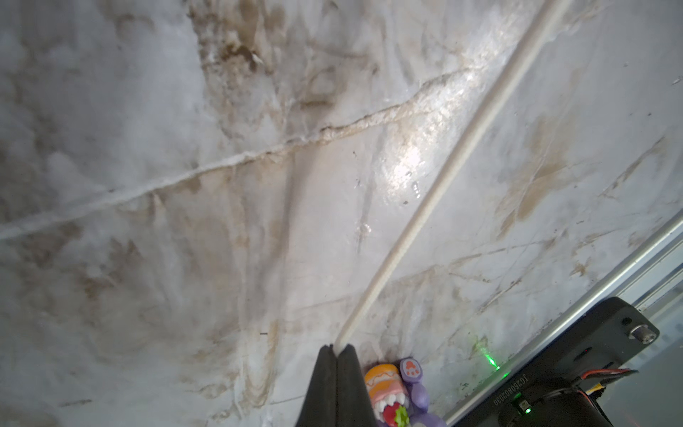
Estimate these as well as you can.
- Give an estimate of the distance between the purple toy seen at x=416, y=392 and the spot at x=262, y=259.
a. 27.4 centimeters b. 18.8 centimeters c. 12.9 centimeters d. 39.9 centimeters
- c
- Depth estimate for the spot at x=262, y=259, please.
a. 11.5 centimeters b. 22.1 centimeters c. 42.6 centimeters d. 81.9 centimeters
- a
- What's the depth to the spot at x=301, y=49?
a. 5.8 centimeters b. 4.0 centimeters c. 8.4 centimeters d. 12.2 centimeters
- c
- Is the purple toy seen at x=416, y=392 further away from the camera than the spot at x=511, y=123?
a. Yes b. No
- a
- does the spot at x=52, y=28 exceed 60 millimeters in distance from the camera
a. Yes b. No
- a
